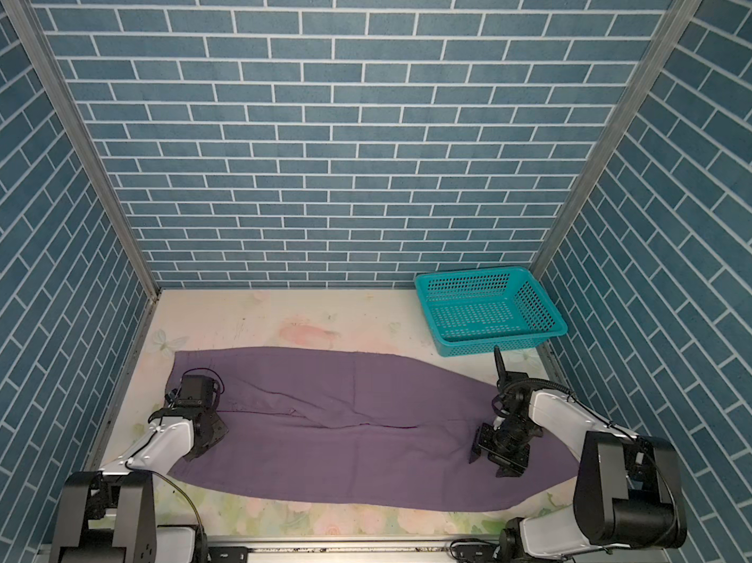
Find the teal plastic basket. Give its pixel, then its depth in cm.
(465, 311), 119.0 cm
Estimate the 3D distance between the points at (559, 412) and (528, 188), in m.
0.655
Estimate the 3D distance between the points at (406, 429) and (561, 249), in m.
0.690
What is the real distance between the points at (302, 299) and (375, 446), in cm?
51.3
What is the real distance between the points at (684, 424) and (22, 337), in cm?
123.8
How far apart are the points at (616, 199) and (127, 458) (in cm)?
110.2
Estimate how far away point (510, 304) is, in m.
1.194
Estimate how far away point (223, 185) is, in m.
0.998
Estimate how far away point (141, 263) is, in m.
1.158
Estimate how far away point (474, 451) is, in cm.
81.4
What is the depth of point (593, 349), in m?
0.971
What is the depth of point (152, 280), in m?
1.228
